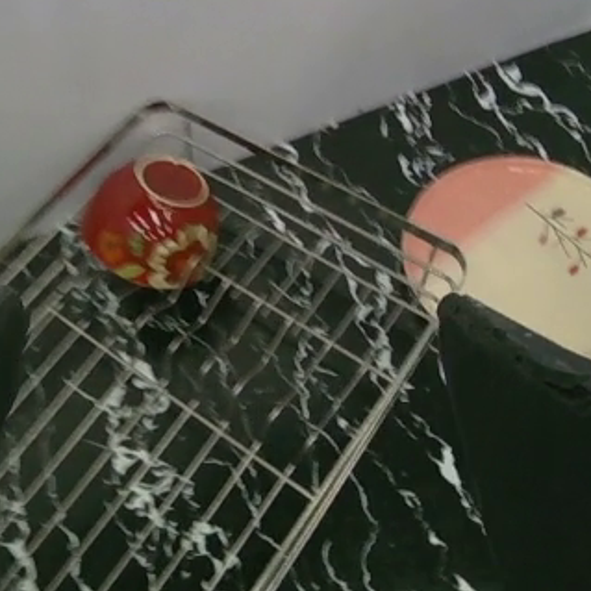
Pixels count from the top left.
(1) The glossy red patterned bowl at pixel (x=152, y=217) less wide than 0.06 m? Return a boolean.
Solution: false
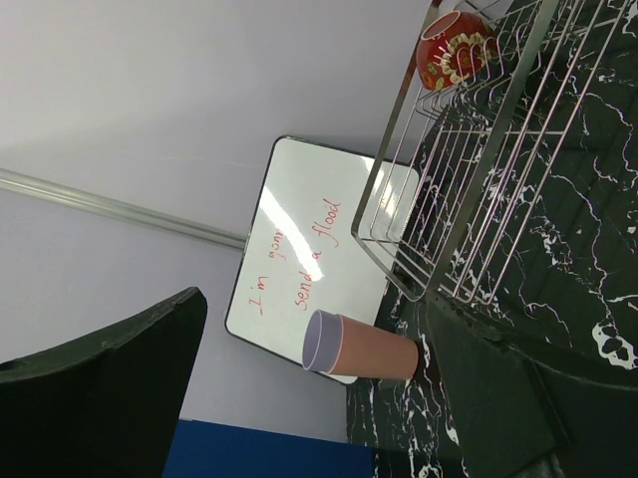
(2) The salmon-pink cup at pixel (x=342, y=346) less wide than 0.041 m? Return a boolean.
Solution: false
